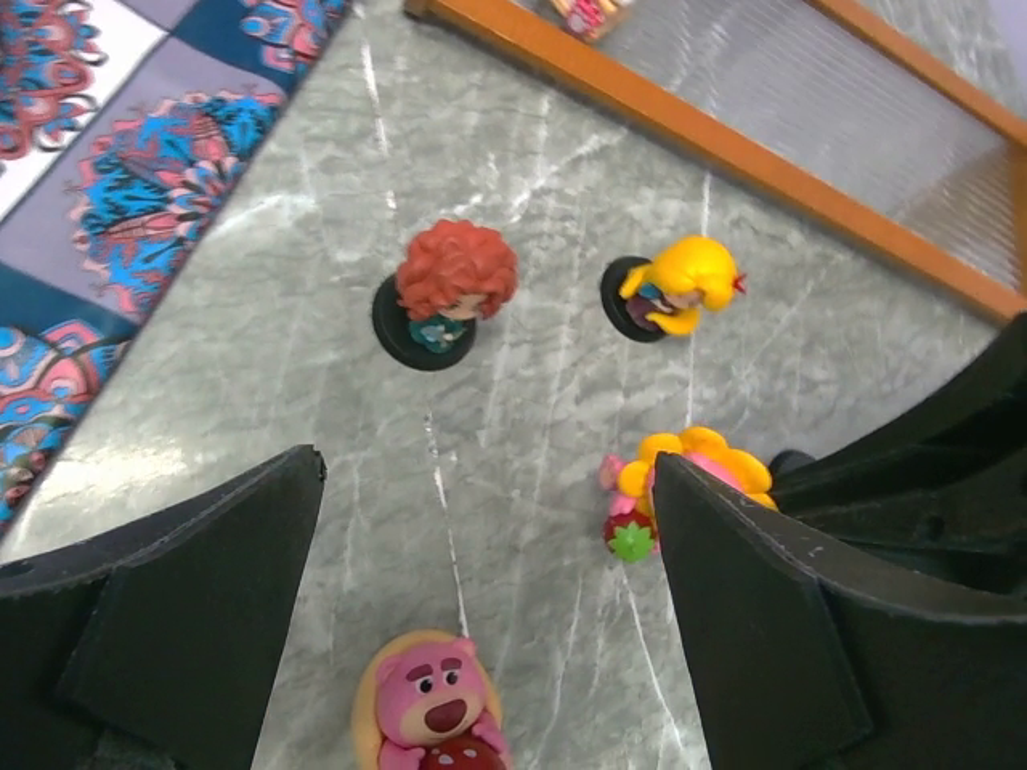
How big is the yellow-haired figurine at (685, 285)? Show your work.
Real size ≈ 6.5 cm
Endpoints: (607, 310), (737, 270)
Size in the image = √((737 − 607)² + (310 − 270)²) = 136 px
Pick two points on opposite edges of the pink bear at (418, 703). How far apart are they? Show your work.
Real size ≈ 3.6 cm
Endpoints: (375, 705), (484, 701)
Size in the image = √((484 − 375)² + (705 − 701)²) = 109 px
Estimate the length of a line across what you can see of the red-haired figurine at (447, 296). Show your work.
Real size ≈ 3.5 cm
Endpoints: (403, 261), (475, 318)
Size in the image = √((475 − 403)² + (318 − 261)²) = 92 px
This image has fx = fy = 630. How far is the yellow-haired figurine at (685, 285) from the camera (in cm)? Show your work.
Depth = focal length × real size / size in the image = 630 × 6.5 / 136 = 30.1 cm
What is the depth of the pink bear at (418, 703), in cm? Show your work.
Depth = focal length × real size / size in the image = 630 × 3.6 / 109 = 20.8 cm
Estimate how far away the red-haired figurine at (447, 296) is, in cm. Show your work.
Depth = focal length × real size / size in the image = 630 × 3.5 / 92 = 24.0 cm
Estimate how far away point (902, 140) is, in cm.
45.7
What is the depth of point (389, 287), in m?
0.265
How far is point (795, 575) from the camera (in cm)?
7.7
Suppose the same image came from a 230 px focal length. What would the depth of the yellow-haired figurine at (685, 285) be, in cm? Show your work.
Depth = focal length × real size / size in the image = 230 × 6.5 / 136 = 11.0 cm
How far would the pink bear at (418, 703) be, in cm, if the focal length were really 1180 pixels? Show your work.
Depth = focal length × real size / size in the image = 1180 × 3.6 / 109 = 39.0 cm
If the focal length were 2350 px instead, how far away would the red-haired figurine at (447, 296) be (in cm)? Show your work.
Depth = focal length × real size / size in the image = 2350 × 3.5 / 92 = 89.4 cm
